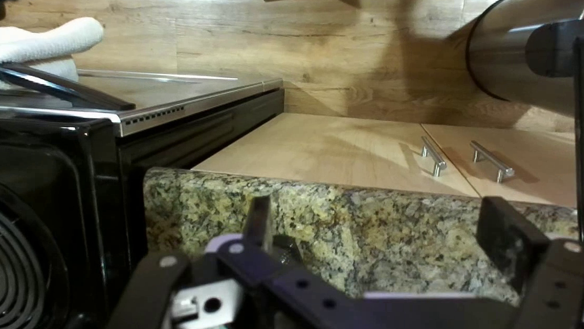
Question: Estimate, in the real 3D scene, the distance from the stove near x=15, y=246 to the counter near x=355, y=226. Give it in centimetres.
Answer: around 35.7 cm

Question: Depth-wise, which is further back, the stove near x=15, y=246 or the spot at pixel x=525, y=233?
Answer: the stove near x=15, y=246

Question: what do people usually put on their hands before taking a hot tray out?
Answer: oven mitts

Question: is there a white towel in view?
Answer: yes, at the upper left

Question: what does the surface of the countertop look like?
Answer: It's a speckled stone pattern with tan, grey and dark flecks.

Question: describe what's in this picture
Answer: A sideways view of a kitchen from a gripper camera, with a black stove, a speckled countertop, light cabinets, a wood-look floor and a shiny metal cylinder.

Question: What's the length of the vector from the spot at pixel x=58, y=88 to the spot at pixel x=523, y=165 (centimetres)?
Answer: around 69.4 cm

